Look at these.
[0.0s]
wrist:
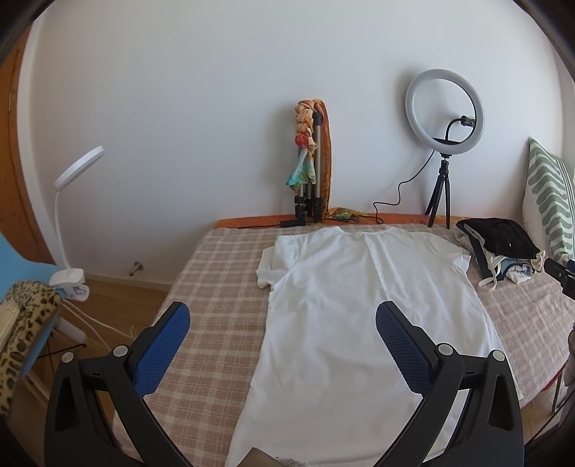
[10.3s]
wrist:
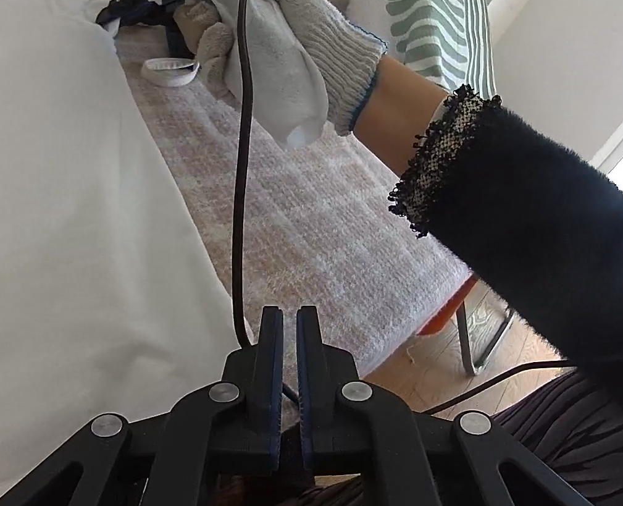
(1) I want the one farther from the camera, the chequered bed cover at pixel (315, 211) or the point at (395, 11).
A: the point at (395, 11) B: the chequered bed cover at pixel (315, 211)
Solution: A
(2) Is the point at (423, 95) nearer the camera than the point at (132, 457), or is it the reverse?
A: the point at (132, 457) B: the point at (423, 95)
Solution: A
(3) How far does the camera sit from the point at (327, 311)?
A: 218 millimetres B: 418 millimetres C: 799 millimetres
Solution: A
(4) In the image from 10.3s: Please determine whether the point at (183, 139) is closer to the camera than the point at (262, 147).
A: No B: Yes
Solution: B
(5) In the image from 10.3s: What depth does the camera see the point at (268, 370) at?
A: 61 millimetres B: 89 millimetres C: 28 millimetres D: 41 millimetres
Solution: B
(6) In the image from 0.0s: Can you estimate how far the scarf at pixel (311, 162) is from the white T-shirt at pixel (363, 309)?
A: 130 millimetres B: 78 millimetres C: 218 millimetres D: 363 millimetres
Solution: D
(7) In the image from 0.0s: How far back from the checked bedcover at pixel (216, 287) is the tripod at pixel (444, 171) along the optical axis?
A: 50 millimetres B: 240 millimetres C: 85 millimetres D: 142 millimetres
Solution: C
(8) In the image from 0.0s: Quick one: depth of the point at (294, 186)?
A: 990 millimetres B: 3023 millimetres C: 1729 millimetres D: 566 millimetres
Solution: D
